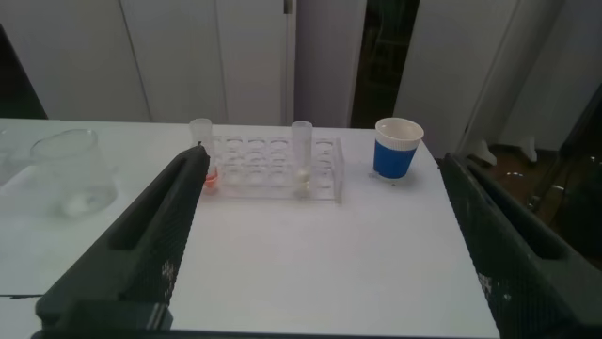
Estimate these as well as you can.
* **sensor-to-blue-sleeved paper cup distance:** 0.520 meters.
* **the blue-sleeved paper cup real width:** 0.062 meters.
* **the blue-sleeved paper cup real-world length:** 0.104 meters.
